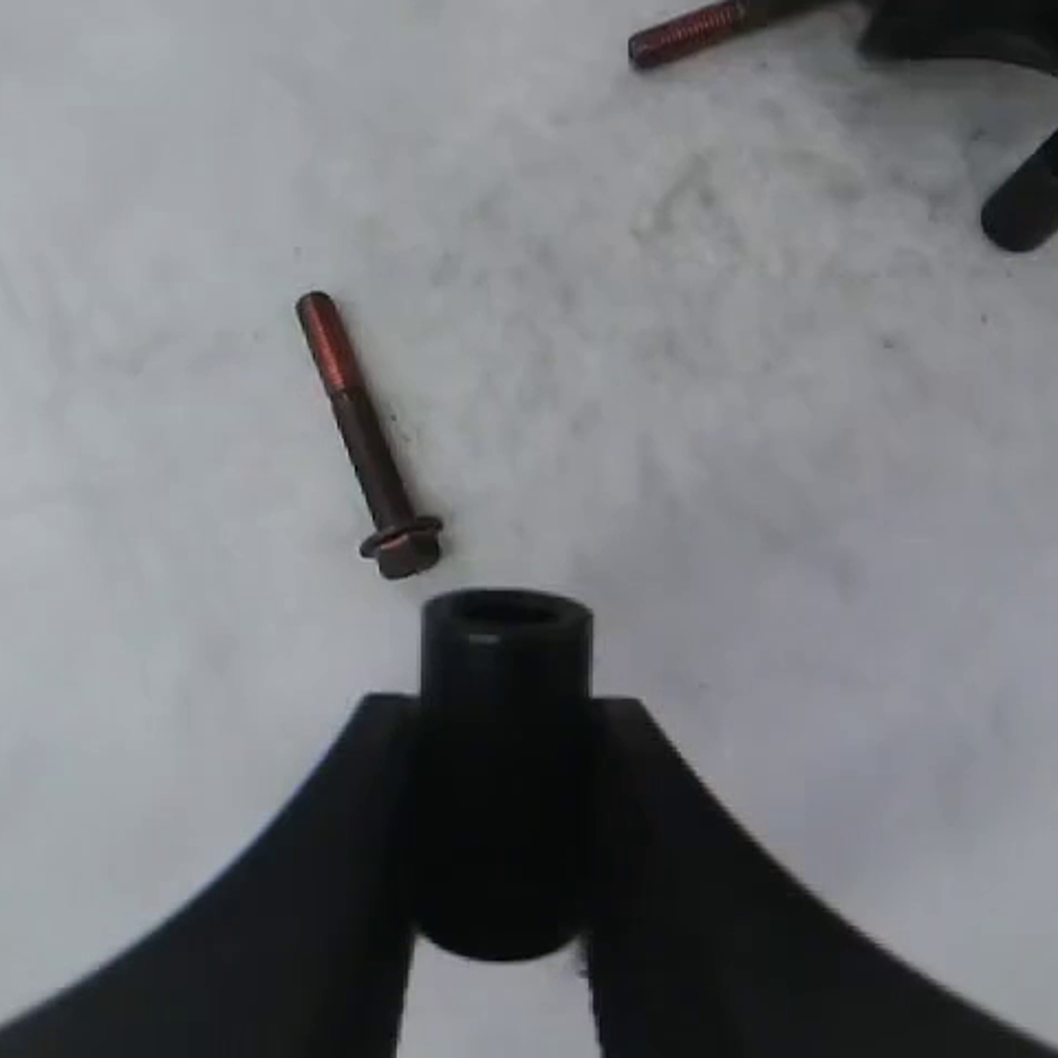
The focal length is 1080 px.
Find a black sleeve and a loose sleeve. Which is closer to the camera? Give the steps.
Black sleeve: pixel (503, 770), depth ≈ 10.3 cm
Loose sleeve: pixel (1052, 184), depth ≈ 25.3 cm
Comparison: 10.3 < 25.3
Closer: black sleeve
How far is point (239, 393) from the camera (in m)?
0.27
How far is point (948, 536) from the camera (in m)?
0.26
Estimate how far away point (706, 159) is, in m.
0.28
